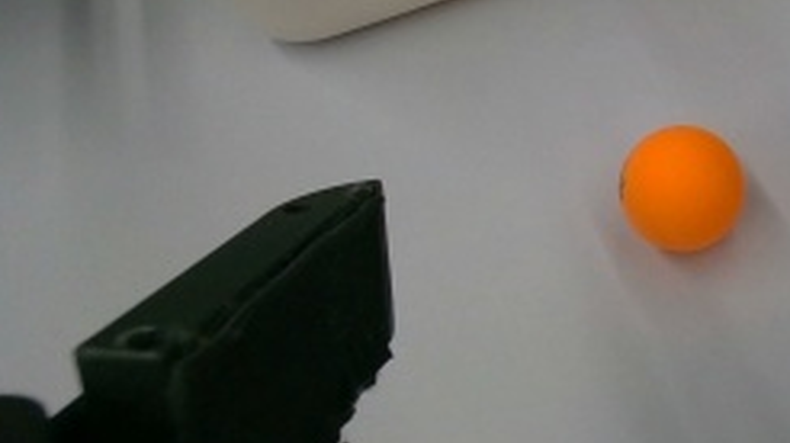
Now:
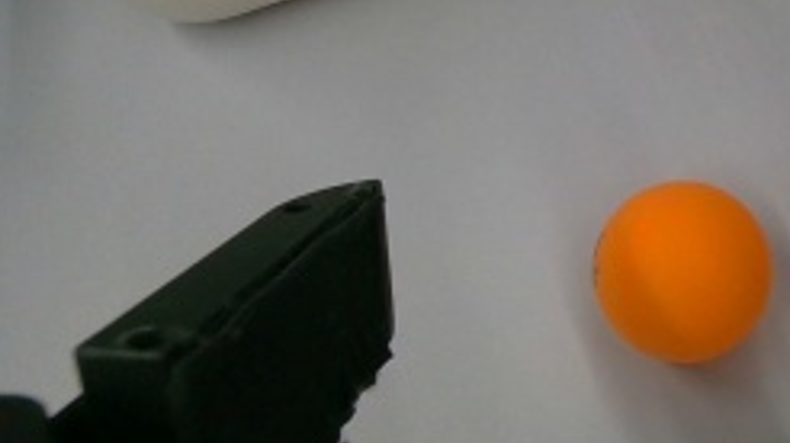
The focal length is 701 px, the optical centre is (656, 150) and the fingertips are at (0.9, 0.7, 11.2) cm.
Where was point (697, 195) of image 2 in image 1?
[690, 133]
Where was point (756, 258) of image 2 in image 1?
[733, 175]
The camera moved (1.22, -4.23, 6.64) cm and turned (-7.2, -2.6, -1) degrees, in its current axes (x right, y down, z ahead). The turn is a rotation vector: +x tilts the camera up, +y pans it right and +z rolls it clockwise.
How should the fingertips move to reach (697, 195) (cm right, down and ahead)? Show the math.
Match in image 1: (690, 133)
Lens distortion: small
Without the rotation = (690, 133) rotated by (7.2, 2.6, 1) degrees = (724, 45)
Disparity in y = 45 − 195 = -150 px
Pixels from centre = 45 − 150 = -105 px
Depth = (focal length × move down − pixels from centre × move ahead) ÷ disparity = (701 × (-4.23) − (-105) × 6.64) ÷ (-150) = (-2965.23 − (-697.2)) ÷ (-150) = -2268.03 ÷ (-150) = 15.1 cm
Right of the camera = (x − centre x) × depth ÷ focal length = (697 − 656) × 15.1 ÷ 701 = 0.9 cm
Down from the camera = (y − centre y) × depth ÷ focal length = (195 − 150) × 15.1 ÷ 701 = 1.0 cm
Offset = (right, down, depth) − fingertips = (0.9, 1.0, 15.1) − (0.9, 0.7, 11.2) = (0.0, 0.3, 3.9) cm
Would closing now pinch that exact spot? no
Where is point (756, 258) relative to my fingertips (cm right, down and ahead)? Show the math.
Match in image 1: (733, 175)
Lens distortion: small
Without the rotation = (733, 175) rotated by (7.2, 2.6, 1) degrees = (766, 88)
Disparity in y = 88 − 258 = -170 px
Pixels from centre = 88 − 150 = -62 px
Depth = (focal length × move down − pixels from centre × move ahead) ÷ disparity = (701 × (-4.23) − (-62) × 6.64) ÷ (-170) = (-2965.23 − (-411.68)) ÷ (-170) = -2553.55 ÷ (-170) = 15.0 cm
Right of the camera = (x − centre x) × depth ÷ focal length = (756 − 656) × 15.0 ÷ 701 = 2.1 cm
Down from the camera = (y − centre y) × depth ÷ focal length = (258 − 150) × 15.0 ÷ 701 = 2.3 cm
Offset = (right, down, depth) − fingertips = (2.1, 2.3, 15.0) − (0.9, 0.7, 11.2) = (1.2, 1.6, 3.8) cm
Would closing now pinch that exact spot? no
